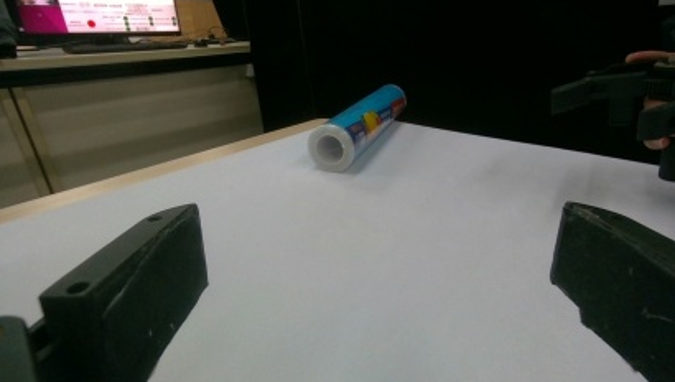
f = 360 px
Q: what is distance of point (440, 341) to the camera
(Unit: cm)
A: 20.6 cm.
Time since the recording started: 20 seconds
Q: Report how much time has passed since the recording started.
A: 20 seconds
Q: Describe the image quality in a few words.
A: Slightly soft and grainy, dark background
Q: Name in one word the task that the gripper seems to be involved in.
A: Grasping
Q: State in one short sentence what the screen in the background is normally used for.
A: It is used to display images and information from a computer.
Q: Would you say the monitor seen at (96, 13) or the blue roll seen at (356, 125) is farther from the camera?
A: The monitor.
